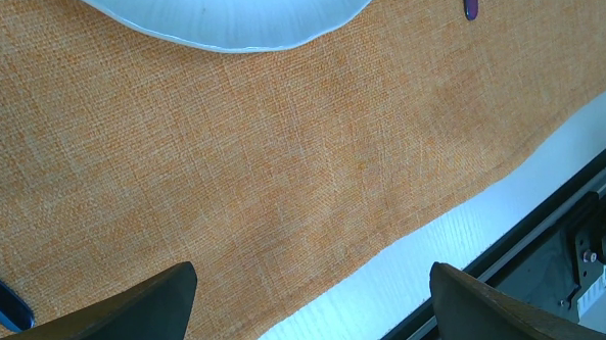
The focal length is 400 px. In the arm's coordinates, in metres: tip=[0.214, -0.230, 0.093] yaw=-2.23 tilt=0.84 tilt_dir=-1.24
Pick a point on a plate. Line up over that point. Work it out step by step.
Plate: at (214, 12)
Going straight down, the gripper lands at: (238, 233)
Error right in the picture ≈ -0.019 m
Error up in the picture ≈ 0.097 m
Picture right, in the arm's axes = (cos(yaw), sin(yaw)) = (cos(-2.23), sin(-2.23)) = (-0.612, -0.790)
Picture up, in the arm's axes = (-sin(yaw), cos(yaw)) = (0.790, -0.612)
Move = error right * picture right + error up * picture up = -0.019 * (-0.612, -0.790) + 0.097 * (0.790, -0.612) = (0.088, -0.044) m
New position = tip + move = (0.214, -0.230) + (0.088, -0.044) = (0.302, -0.274) m
Distance to move = sqrt(0.088^2 + (-0.044)^2) = 0.098 m
Lined up to begin with (within 0.02 m)? 0.098 >= 0.02, so no
